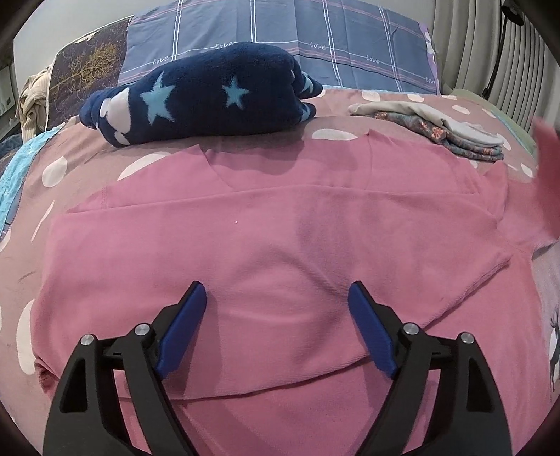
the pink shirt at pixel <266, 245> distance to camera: 12.4 centimeters
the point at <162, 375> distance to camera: 5.3 centimeters
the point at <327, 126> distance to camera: 22.9 centimeters
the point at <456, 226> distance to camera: 13.5 centimeters
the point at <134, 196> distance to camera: 15.6 centimeters
